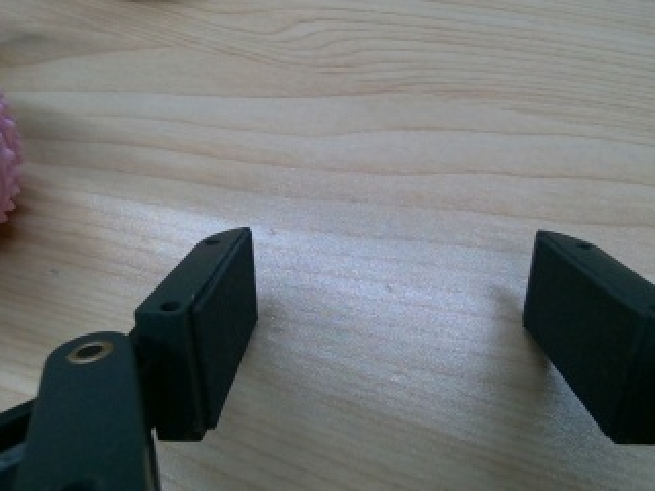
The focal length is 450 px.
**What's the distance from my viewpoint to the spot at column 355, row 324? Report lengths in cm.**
10.2 cm

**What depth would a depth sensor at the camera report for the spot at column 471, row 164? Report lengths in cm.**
12.3 cm

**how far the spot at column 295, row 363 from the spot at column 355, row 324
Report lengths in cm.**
1.6 cm

